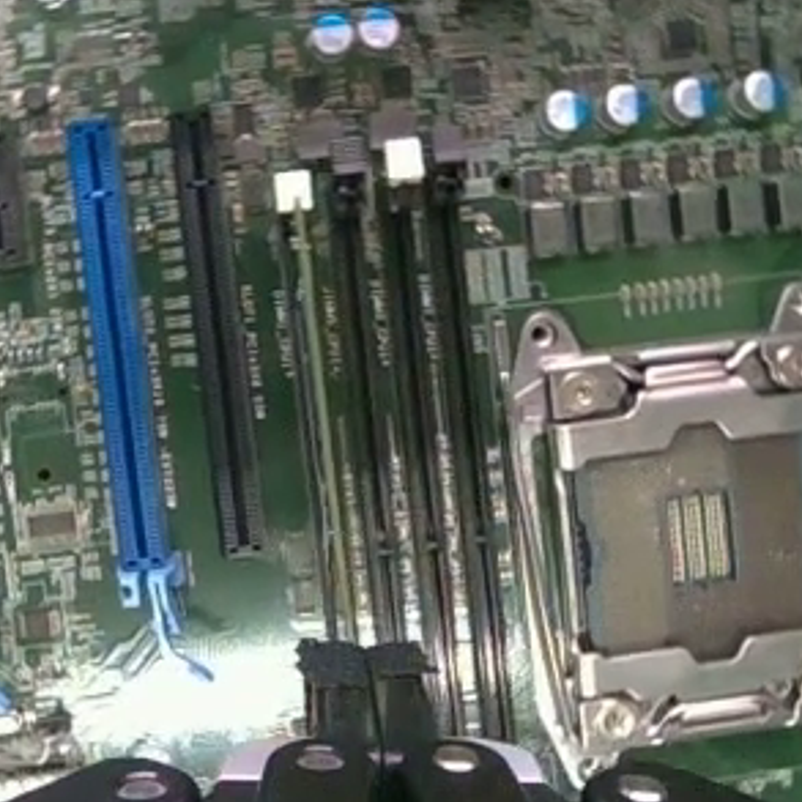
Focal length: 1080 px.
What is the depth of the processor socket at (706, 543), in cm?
23.1
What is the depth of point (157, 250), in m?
0.22
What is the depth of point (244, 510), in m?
0.23
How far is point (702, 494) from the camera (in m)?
0.23
